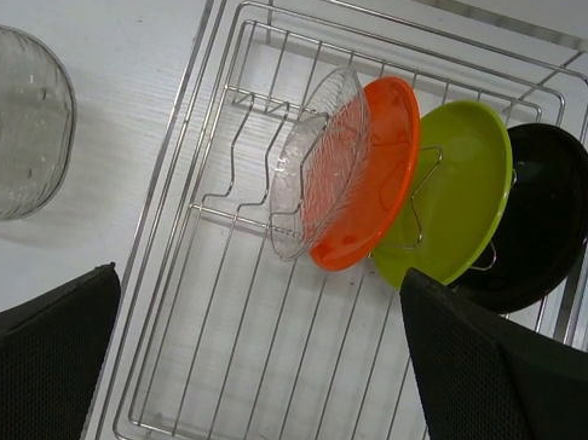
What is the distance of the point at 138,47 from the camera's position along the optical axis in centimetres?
43.4

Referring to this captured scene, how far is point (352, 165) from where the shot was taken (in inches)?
12.37

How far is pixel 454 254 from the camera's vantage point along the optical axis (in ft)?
1.062

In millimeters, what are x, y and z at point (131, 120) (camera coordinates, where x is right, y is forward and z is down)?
(-150, 430, -92)

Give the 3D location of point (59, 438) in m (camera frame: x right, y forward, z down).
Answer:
(-0.055, 0.107, 0.051)

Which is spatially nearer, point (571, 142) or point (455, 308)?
point (455, 308)

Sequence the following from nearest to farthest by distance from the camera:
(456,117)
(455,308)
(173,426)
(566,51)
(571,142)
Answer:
(455,308), (571,142), (456,117), (173,426), (566,51)

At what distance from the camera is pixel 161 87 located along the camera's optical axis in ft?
1.423

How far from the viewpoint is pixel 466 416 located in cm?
9.8

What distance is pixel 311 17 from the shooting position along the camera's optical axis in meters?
0.438

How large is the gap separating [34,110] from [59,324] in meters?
0.314

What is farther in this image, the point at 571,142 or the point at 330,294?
the point at 330,294

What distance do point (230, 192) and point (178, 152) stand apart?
0.060 metres

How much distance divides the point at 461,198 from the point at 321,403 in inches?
8.80

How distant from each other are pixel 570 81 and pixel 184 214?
383 mm

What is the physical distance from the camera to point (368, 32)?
0.445m

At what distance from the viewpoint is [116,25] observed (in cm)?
43.3

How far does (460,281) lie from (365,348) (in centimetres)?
11.3

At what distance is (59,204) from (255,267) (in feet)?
0.617

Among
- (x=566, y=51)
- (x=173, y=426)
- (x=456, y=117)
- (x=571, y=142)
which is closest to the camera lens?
(x=571, y=142)

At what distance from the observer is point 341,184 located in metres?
0.325

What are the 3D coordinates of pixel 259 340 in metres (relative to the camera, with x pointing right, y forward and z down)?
(-0.032, 0.428, 0.109)
